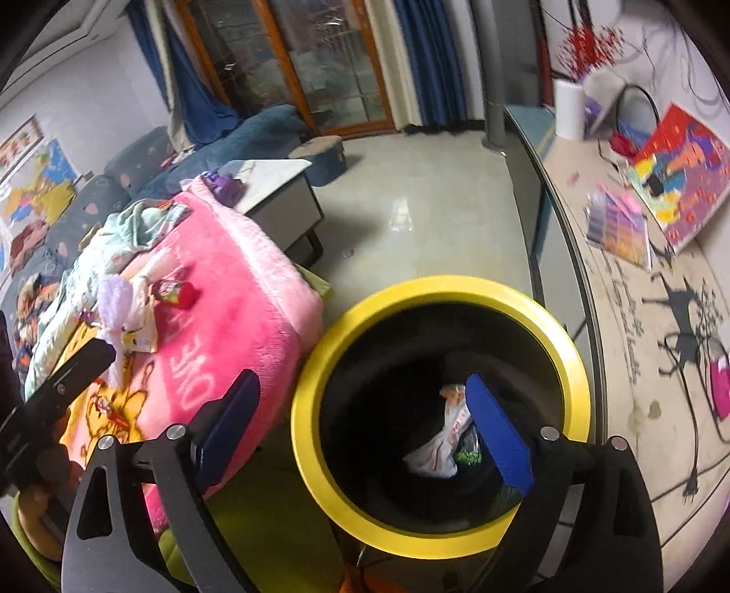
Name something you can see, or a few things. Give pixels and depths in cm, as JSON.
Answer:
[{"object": "black bin", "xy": [440, 402], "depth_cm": 40.9}]

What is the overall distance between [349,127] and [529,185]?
1946mm

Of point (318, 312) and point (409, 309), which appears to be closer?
point (318, 312)

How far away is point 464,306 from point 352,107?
2415mm

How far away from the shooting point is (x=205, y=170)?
150.5 centimetres

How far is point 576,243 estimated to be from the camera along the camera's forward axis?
36.8 cm

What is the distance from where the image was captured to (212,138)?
1.838m

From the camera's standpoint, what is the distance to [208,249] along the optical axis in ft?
1.262

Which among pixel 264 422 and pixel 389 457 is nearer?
pixel 264 422

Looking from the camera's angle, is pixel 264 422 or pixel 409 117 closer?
pixel 264 422

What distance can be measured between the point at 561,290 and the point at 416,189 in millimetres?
1039

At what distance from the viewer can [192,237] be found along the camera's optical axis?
1.430 ft

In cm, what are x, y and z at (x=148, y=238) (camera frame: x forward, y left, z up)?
(49.2, 49.2, 14.1)

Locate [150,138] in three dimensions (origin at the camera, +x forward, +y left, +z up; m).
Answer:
(1.978, 2.289, 1.739)

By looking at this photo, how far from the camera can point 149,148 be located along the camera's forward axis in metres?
1.963

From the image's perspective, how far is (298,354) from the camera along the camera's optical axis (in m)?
0.262

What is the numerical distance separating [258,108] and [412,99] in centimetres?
156.5

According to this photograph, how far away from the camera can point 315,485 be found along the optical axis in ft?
0.637
